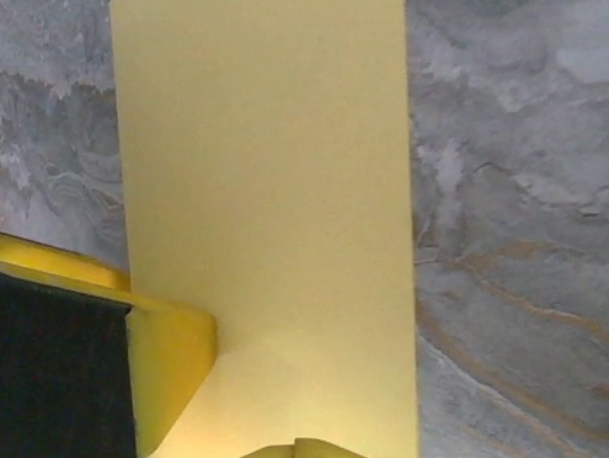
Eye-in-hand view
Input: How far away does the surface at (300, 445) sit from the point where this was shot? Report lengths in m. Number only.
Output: 0.087
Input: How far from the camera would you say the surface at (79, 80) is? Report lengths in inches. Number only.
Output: 8.8
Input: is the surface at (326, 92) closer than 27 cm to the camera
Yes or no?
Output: yes
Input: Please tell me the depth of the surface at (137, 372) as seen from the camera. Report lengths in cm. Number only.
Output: 12.3
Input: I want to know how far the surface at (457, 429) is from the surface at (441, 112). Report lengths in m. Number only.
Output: 0.064
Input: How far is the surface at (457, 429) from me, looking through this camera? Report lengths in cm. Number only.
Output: 11.5
